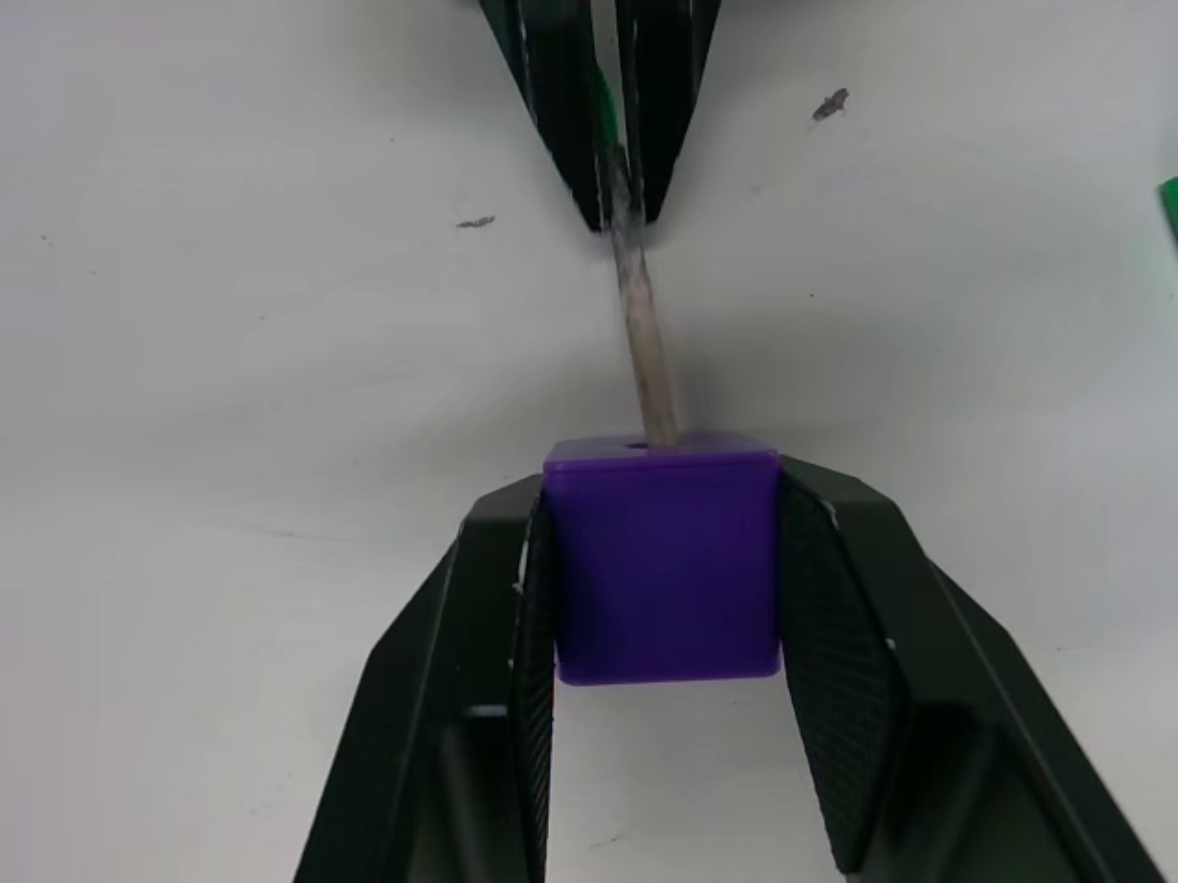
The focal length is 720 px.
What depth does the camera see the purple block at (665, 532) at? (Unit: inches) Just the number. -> 3
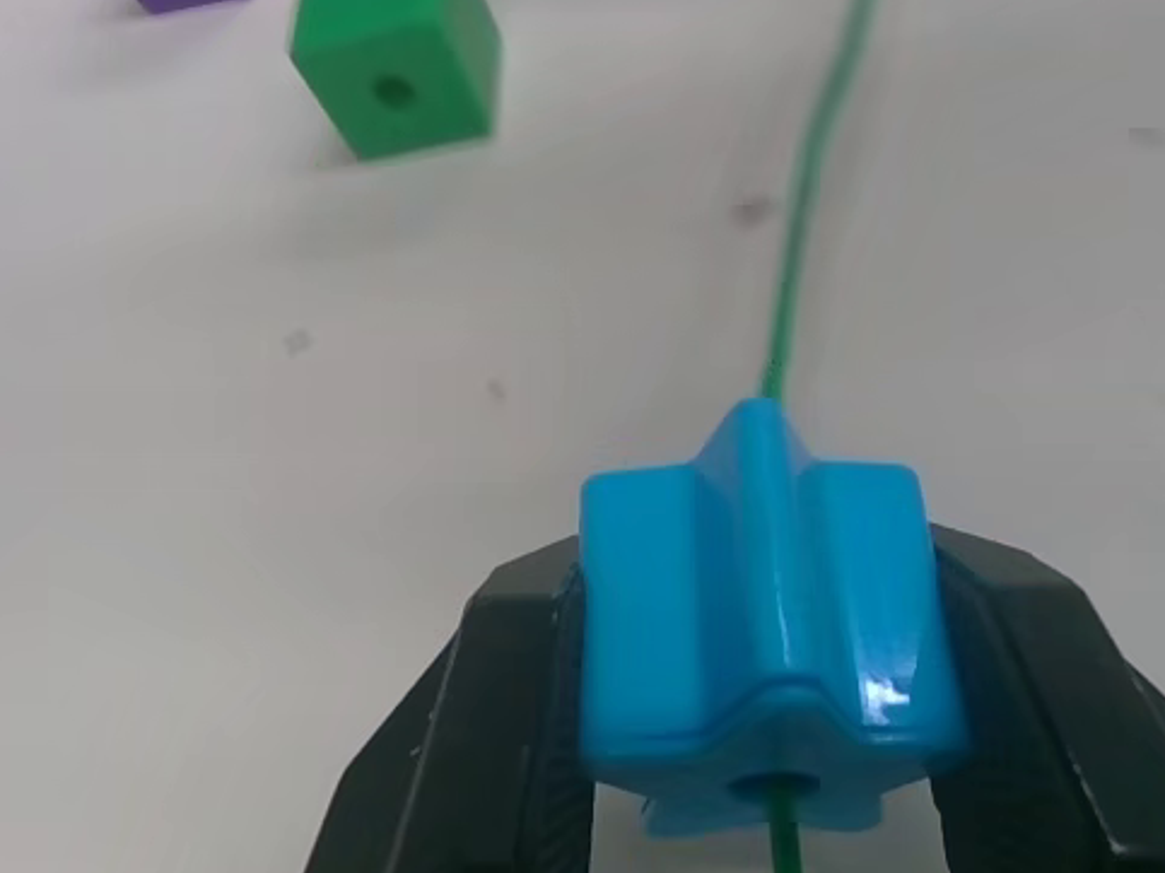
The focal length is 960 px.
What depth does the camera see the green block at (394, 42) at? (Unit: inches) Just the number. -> 6
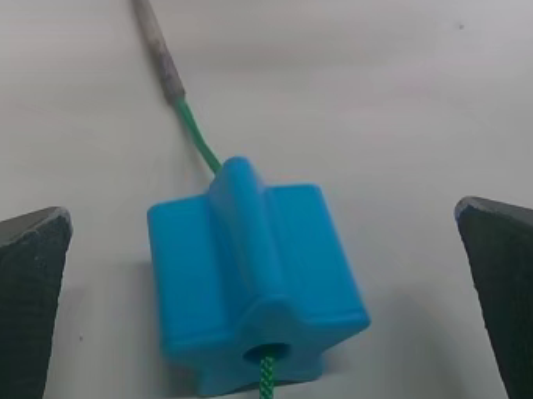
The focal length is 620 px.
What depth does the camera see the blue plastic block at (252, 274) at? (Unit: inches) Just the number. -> 4
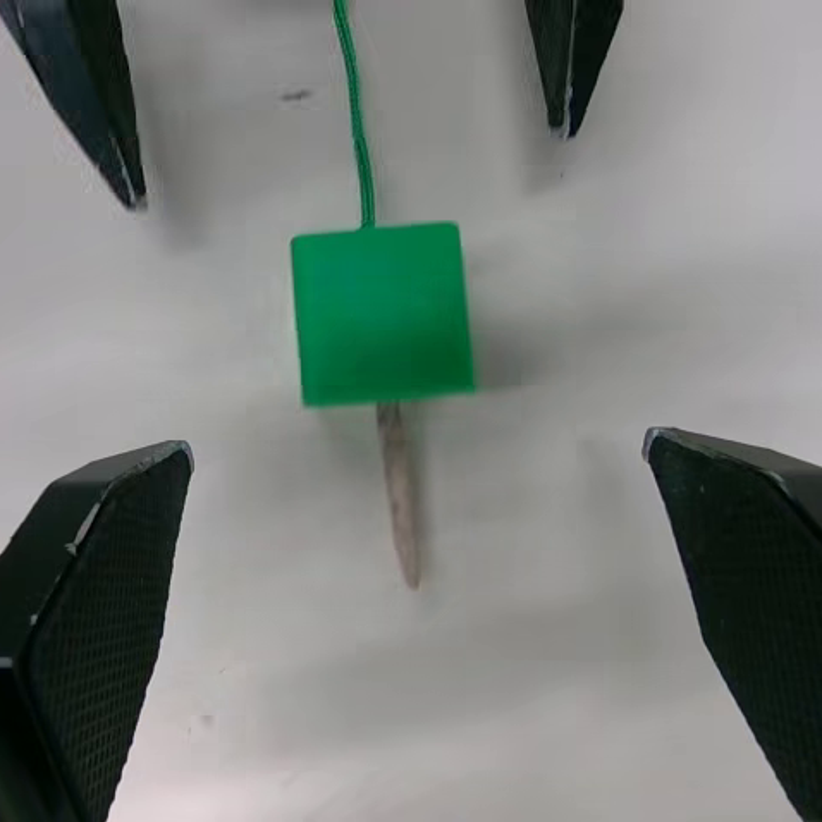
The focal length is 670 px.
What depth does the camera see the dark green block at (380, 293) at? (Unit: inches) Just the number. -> 4
